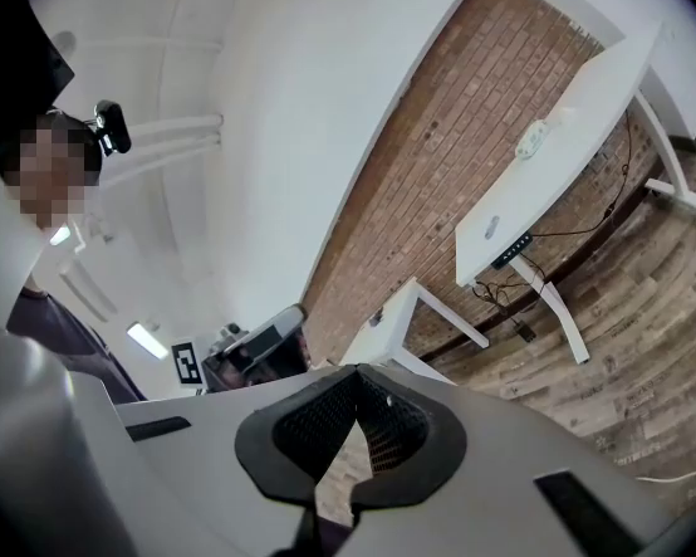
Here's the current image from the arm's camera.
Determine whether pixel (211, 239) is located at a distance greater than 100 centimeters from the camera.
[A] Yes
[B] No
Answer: A
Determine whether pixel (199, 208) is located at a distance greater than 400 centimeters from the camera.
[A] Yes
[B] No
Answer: B
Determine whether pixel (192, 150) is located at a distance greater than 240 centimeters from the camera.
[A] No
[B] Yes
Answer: A
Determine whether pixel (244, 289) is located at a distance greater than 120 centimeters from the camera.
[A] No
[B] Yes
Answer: B
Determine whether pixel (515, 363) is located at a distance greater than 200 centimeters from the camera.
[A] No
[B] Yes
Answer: A
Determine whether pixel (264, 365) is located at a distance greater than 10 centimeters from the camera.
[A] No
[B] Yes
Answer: B
